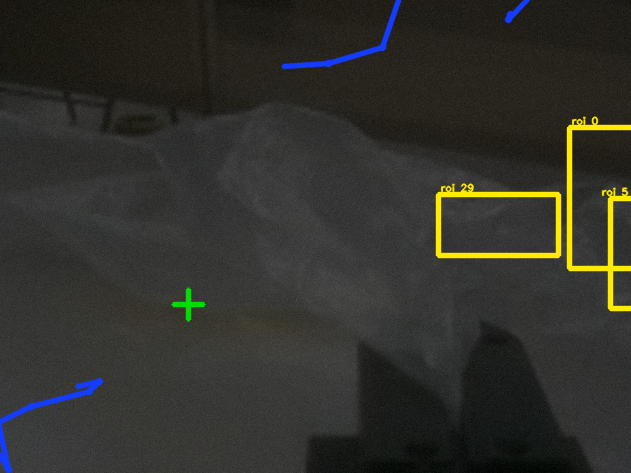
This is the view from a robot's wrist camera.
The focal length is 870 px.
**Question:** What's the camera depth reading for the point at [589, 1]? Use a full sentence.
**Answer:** The point at [589, 1] is at a depth of 154.9 centimetres.

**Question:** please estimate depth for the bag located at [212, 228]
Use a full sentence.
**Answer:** The distance between the camera and the bag located at [212, 228] comes out to 16.4 centimetres.

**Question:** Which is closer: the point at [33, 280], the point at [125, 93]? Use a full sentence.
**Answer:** Between the point at [33, 280] and the point at [125, 93], the lens is nearest to the point at [33, 280].

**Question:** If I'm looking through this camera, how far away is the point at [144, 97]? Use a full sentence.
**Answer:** The distance from the camera to the point at [144, 97] is 192.0 centimetres.

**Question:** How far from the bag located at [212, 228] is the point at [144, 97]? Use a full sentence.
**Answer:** The distance separating the point at [144, 97] and the bag located at [212, 228] is roughly 181.3 centimetres.

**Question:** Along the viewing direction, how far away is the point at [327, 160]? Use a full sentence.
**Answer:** Seen from the camera, the point at [327, 160] lies at a depth of 16.9 centimetres.

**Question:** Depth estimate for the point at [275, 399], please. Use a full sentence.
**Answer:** Seen from the camera, the point at [275, 399] lies at a depth of 14.9 centimetres.

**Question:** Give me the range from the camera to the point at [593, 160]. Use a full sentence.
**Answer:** The point at [593, 160] has a depth from the camera of 167.3 centimetres.

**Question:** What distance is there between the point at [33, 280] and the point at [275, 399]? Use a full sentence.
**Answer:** The vector from the point at [33, 280] to the point at [275, 399] has a length of 5.5 centimetres.

